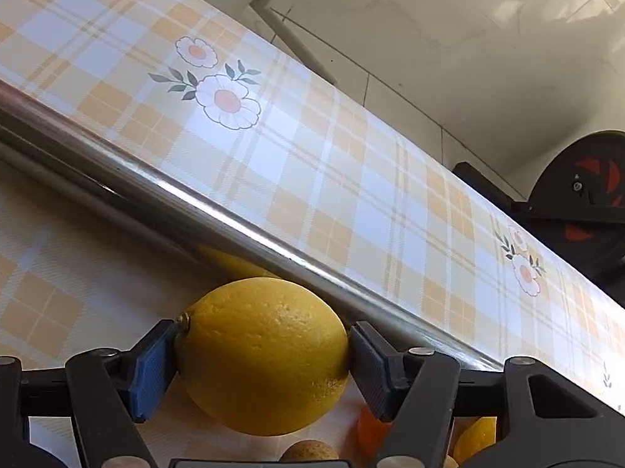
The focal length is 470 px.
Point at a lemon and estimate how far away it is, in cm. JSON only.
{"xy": [262, 349], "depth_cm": 12.6}
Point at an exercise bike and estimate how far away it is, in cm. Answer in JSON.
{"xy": [609, 205], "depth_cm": 95.2}
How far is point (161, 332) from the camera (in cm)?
12.7
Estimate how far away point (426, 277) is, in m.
0.269
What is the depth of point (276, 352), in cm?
12.6
